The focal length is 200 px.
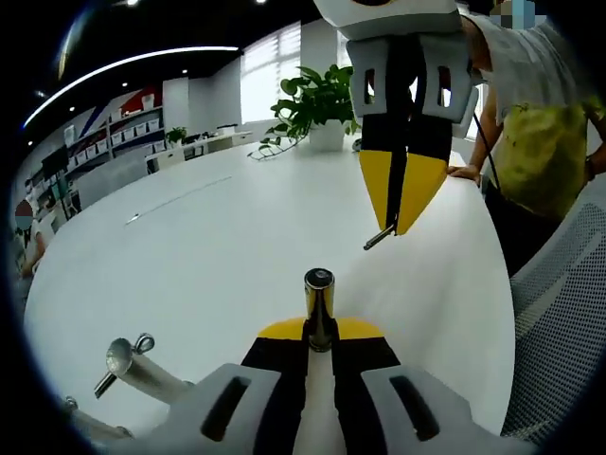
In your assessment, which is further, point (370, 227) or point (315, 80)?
point (315, 80)

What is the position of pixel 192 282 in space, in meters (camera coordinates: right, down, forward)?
(-0.119, 0.049, 0.162)

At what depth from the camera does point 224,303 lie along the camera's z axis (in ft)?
0.472

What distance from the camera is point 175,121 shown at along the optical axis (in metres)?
3.373

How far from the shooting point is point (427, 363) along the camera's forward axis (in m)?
0.096

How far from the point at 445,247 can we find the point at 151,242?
395 millimetres

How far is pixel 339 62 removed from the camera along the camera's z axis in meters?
1.865

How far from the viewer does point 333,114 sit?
2.005ft

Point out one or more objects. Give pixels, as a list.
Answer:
- person (544,142)

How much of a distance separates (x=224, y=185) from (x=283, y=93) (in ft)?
10.289

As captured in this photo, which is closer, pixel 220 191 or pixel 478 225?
pixel 478 225

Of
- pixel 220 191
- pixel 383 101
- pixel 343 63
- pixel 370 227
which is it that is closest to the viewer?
pixel 383 101

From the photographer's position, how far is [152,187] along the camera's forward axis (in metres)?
0.473

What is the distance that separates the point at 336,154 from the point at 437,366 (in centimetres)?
70.2

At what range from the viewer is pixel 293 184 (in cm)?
39.0

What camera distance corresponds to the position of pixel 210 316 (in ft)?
0.432

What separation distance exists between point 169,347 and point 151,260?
137mm

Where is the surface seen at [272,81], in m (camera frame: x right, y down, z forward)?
(-0.762, -2.576, 2.664)
